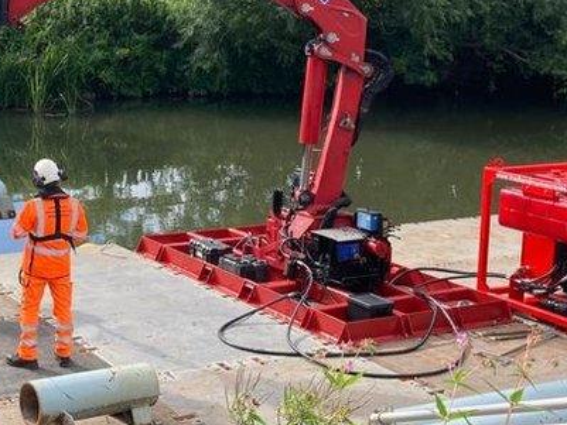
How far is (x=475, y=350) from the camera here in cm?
888

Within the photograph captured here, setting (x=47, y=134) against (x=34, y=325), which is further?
(x=47, y=134)

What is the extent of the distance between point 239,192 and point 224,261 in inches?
308

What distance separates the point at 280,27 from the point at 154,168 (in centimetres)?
854

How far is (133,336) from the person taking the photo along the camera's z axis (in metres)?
8.76

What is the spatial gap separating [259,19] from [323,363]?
62.9 ft

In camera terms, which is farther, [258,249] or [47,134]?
[47,134]

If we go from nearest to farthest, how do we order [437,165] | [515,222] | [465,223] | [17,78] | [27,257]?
[27,257], [515,222], [465,223], [437,165], [17,78]

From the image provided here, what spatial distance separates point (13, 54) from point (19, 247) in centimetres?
1520

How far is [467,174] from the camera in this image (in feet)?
68.8

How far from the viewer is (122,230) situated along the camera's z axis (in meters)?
14.7

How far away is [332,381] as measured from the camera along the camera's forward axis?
389 cm

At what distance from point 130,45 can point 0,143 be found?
22.6 ft

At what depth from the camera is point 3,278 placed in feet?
33.3

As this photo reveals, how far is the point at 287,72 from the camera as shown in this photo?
1207 inches

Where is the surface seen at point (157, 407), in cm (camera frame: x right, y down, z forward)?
(-88, 136, 731)

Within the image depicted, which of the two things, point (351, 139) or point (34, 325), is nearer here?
point (34, 325)

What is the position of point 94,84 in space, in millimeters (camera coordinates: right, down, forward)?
(-5202, -3548, 28366)

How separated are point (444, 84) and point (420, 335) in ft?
81.4

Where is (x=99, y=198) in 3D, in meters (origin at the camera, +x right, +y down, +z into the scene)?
(-3.03, -0.23, 17.12)

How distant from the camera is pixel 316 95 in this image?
33.5 ft

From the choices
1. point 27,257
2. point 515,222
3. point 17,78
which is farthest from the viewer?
point 17,78

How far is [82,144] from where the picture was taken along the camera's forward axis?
22736mm
